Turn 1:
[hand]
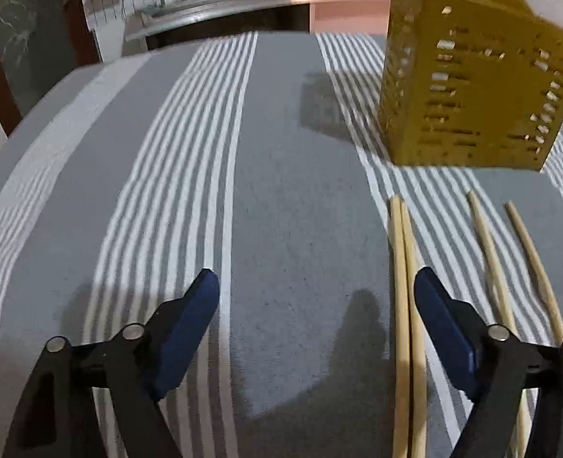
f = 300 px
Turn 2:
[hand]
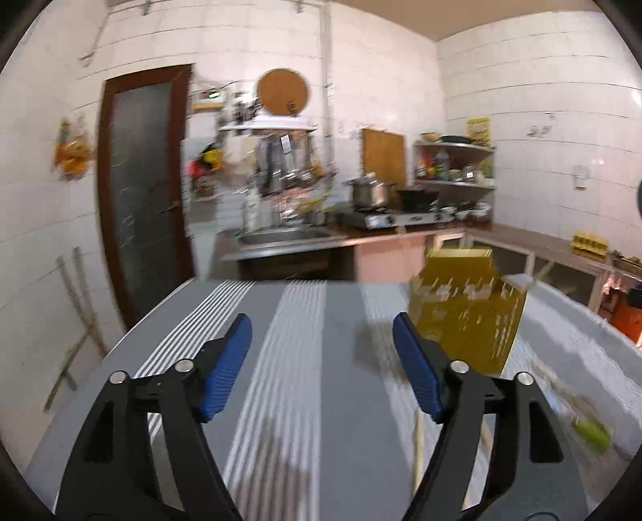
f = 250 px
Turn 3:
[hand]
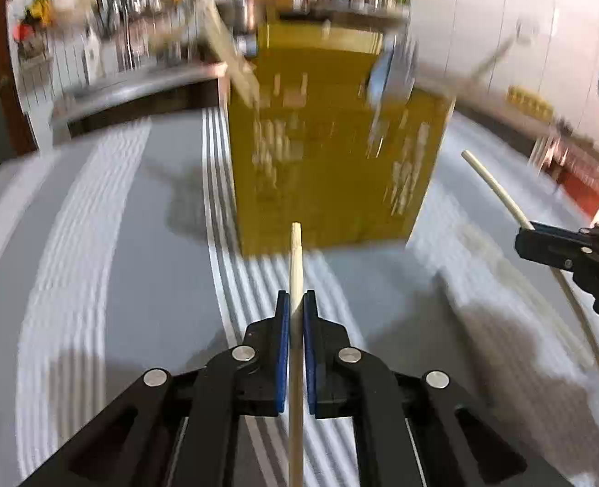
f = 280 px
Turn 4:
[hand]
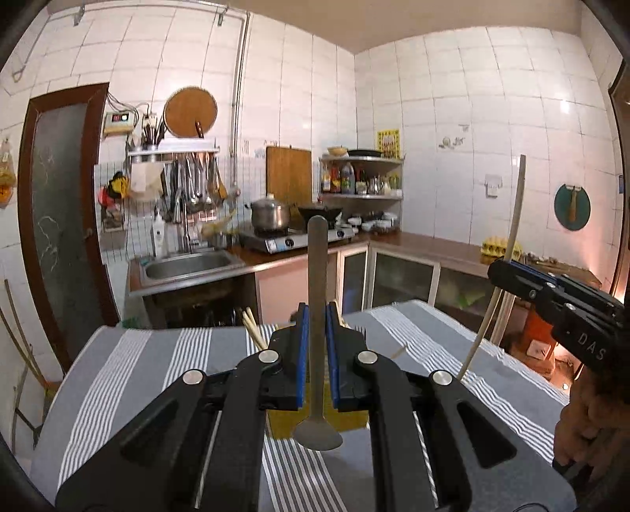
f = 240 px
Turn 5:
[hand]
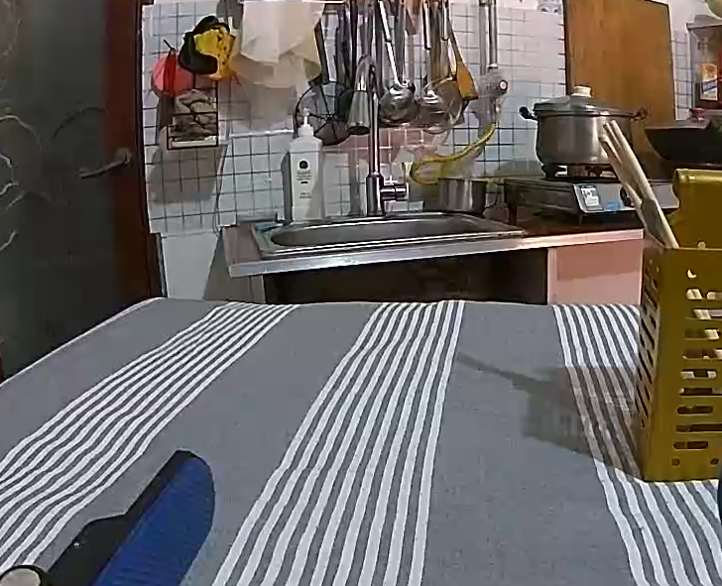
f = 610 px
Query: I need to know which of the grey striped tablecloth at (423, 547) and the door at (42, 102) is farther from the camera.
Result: Looks like the door.
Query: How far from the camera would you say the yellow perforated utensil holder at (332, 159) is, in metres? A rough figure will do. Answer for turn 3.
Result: It's roughly 0.18 meters from the lens.
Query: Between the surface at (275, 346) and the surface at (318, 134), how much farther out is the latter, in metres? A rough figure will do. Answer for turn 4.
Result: 1.87 meters more distance.
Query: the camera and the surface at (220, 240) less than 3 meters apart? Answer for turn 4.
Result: yes
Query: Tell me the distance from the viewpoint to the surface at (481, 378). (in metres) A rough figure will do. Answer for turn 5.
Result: Approximately 0.45 meters.
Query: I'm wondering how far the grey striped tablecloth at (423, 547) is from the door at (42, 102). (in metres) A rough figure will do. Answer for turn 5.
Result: About 1.56 meters, straight-line.
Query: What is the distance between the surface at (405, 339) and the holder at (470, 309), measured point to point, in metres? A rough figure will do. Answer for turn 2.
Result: They're about 0.19 meters apart.
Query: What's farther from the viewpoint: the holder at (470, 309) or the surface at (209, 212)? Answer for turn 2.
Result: the surface at (209, 212)
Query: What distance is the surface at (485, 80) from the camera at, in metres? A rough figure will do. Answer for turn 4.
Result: Somewhere near 1.21 meters.
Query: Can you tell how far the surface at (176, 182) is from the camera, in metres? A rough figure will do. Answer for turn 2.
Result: That's 1.24 meters.
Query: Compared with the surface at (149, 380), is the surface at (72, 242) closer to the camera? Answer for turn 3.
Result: no
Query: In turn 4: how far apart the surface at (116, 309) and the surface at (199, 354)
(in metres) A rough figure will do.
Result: I'd say 1.20 meters.
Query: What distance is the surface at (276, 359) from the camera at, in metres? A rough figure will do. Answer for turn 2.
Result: Depth: 0.33 meters.
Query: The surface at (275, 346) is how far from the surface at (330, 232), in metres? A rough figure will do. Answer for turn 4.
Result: Roughly 1.48 meters in a straight line.
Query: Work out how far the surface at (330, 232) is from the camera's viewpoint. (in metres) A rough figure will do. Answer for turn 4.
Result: Approximately 1.56 meters.
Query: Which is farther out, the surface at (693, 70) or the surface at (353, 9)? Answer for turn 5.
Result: I think the surface at (693, 70).
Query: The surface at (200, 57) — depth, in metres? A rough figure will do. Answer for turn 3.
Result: Looks like 1.03 meters.
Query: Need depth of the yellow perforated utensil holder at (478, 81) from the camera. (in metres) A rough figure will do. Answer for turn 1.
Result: The yellow perforated utensil holder at (478, 81) sits about 0.14 meters away.
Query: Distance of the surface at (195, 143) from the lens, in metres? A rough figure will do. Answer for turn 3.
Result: Close to 0.36 meters.
